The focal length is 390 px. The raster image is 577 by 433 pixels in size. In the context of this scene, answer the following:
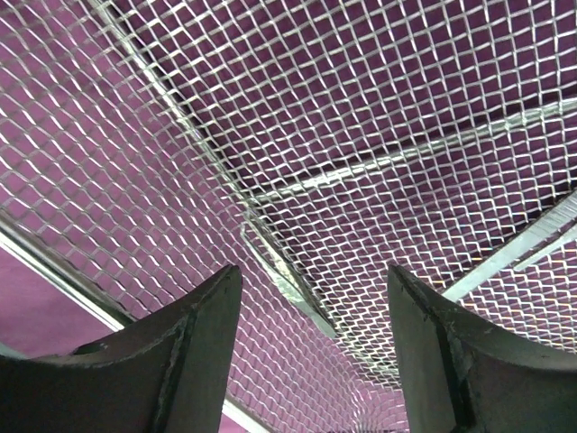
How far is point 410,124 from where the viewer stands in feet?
0.427

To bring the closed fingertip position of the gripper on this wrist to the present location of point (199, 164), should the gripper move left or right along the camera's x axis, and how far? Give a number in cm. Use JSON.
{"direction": "left", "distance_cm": 4.3}

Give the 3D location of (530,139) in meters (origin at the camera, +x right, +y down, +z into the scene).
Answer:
(0.080, -0.026, 0.124)

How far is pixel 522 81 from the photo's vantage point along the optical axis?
113 millimetres

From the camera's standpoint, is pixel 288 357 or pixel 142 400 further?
pixel 288 357

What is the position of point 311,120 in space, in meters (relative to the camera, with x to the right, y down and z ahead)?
(0.008, -0.034, 0.137)

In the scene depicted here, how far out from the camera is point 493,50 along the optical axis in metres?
0.109

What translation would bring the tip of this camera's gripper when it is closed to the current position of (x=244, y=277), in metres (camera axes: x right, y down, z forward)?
(-0.028, 0.007, 0.021)

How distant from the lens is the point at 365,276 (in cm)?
18.7

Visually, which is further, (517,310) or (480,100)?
(517,310)

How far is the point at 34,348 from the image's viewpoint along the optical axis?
331mm

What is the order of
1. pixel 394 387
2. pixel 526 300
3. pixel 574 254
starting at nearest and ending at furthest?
1. pixel 574 254
2. pixel 526 300
3. pixel 394 387

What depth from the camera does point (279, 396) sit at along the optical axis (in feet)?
0.567

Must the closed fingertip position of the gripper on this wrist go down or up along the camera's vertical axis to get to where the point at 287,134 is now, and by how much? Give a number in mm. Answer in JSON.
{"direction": "up", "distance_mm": 49}

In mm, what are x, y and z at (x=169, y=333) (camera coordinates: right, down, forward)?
(-24, 24, 82)

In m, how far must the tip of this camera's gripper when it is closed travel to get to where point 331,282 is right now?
0.050

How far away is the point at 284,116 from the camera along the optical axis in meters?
0.138

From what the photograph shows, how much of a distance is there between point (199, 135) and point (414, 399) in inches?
4.51

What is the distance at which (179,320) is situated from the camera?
90 mm

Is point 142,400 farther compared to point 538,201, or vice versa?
point 538,201

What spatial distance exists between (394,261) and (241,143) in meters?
0.085

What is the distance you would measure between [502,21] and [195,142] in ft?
0.356

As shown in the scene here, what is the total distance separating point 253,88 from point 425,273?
110 millimetres

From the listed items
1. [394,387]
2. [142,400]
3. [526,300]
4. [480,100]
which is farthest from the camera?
[394,387]

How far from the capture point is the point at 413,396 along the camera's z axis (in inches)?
4.00

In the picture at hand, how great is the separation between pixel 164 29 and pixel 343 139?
6.8 cm

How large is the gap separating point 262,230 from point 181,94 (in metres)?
0.067
